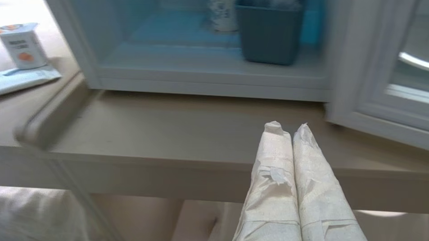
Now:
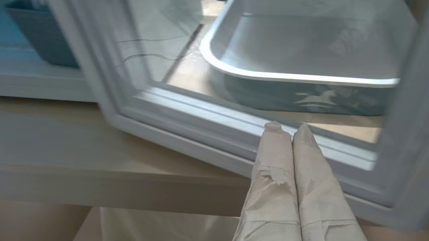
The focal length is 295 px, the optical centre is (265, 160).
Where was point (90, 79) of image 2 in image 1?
[344, 77]
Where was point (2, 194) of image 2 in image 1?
[201, 192]
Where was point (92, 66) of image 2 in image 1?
[360, 63]
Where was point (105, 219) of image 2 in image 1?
[227, 218]
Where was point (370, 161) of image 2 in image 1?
out of view
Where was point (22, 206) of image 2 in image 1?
[146, 206]
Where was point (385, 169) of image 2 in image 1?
out of view
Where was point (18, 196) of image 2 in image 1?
[216, 194]
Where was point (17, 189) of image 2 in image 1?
[223, 187]
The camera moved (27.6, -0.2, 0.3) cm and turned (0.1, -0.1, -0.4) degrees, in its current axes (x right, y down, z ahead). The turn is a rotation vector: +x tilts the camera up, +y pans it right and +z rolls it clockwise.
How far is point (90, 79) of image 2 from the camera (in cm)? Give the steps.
In image 1: (344, 77)
Lens distortion: small
With the camera's turn undone = (344, 77) rotated by (-0.1, 0.1, 0.4) degrees = (345, 78)
Disparity in x = 345 − 90 = 255 px
Pixels from centre = 345 − 265 = 80 px
Depth = (focal length × move right − pixels from centre × move ahead) ÷ disparity = (295 × 27.6 − 80 × 0.3) ÷ 255 = (8142 − 24) ÷ 255 = 8118 ÷ 255 = 31.8 cm
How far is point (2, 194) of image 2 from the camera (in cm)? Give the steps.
In image 1: (201, 192)
Lens distortion: small
With the camera's turn undone = (201, 192) rotated by (-0.1, 0.1, 0.4) degrees = (201, 192)
Disparity in x = 201 − 2 = 199 px
Pixels from centre = 201 − 265 = -64 px
Depth = (focal length × move right − pixels from centre × move ahead) ÷ disparity = (295 × 27.6 − (-64) × 0.3) ÷ 199 = (8142 − (-19.2)) ÷ 199 = 8161.2 ÷ 199 = 41.0 cm
